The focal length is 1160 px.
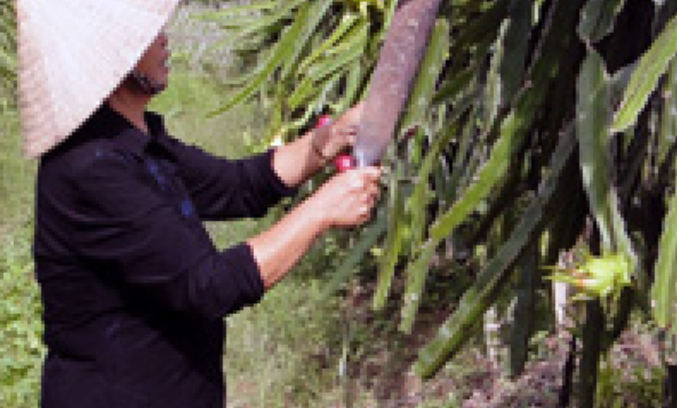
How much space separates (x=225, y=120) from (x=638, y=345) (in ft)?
17.5

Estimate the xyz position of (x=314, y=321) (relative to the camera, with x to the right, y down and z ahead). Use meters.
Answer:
(-0.08, 0.41, 4.02)

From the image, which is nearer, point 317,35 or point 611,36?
point 611,36

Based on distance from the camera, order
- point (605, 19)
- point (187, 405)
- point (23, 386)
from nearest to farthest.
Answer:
point (605, 19), point (187, 405), point (23, 386)

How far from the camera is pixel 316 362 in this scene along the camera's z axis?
12.2ft

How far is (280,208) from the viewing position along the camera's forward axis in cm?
421

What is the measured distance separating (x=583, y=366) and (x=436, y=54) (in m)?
0.42

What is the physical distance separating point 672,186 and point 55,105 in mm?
862

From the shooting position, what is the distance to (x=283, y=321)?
13.3 feet

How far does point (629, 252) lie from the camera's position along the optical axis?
109 cm

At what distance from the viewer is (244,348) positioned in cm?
386

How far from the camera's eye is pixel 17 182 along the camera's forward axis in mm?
6544

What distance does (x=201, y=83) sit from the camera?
9947 mm

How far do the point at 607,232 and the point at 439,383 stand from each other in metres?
2.32

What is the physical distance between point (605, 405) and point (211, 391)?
1.04 metres

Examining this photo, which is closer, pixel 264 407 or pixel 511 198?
pixel 511 198

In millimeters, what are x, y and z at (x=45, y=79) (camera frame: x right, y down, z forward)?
(-404, -172, 1639)

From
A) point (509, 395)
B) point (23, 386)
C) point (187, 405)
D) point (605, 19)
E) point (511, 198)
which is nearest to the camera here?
point (605, 19)

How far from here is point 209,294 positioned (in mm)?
1548

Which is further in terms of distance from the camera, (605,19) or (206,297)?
(206,297)

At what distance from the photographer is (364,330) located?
389 cm

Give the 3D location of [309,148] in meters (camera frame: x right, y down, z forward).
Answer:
(-0.05, -0.09, 1.90)

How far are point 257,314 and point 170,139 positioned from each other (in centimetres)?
234
